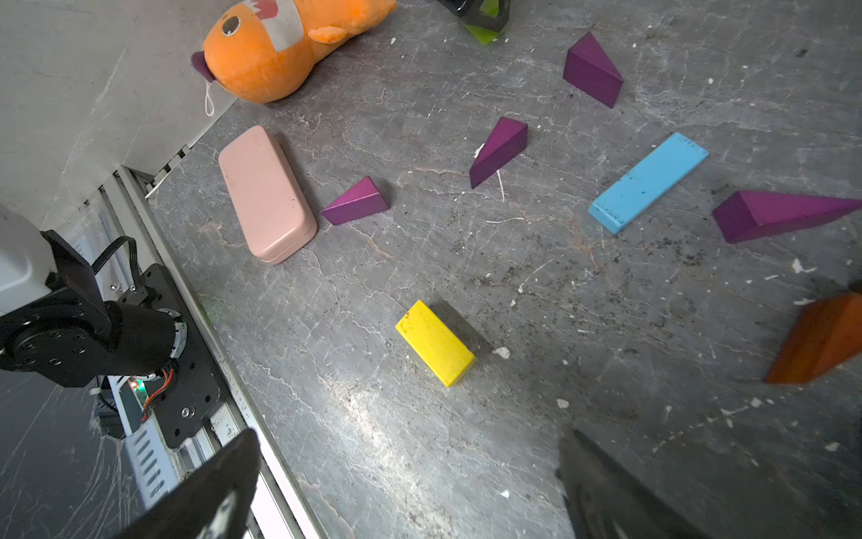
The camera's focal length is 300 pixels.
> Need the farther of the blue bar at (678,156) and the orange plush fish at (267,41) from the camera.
The orange plush fish.
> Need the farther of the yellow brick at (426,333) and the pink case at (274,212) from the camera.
The pink case.
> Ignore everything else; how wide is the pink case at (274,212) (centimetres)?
About 7.3 cm.
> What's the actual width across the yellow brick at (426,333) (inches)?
About 1.1 in.
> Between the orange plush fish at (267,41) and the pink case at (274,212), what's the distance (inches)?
About 7.1 in.
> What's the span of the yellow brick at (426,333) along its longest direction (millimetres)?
About 60 mm.
